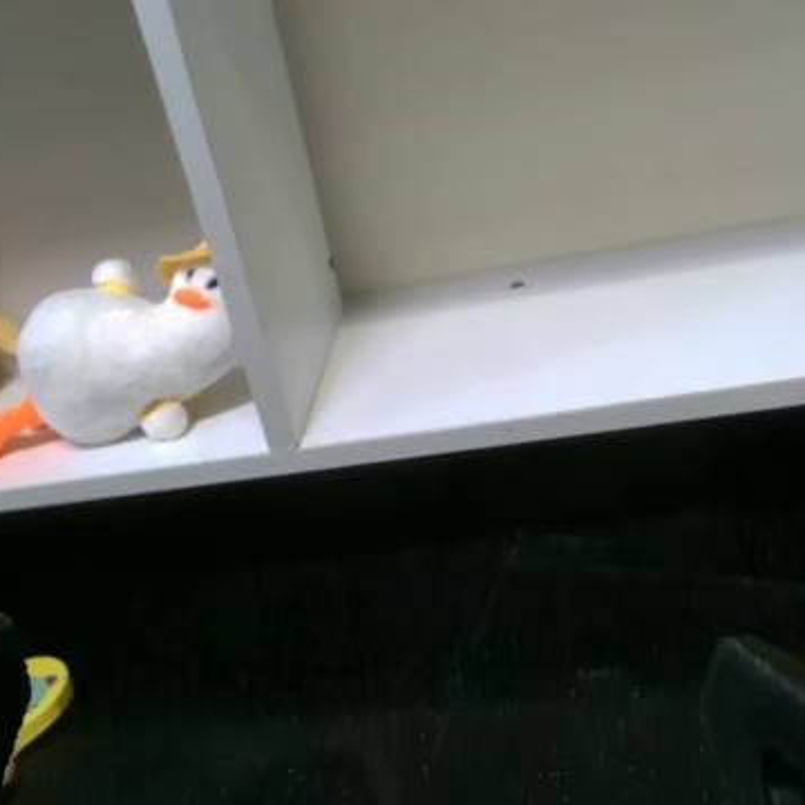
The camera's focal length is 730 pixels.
Placing a thin print of this photo face down on a lightbox and looking down through the paper, which side would the white duck plush appear on: left or right?
right
Would a sideways shift to the camera's right take the gripper away from or toward the white duck plush?
away from
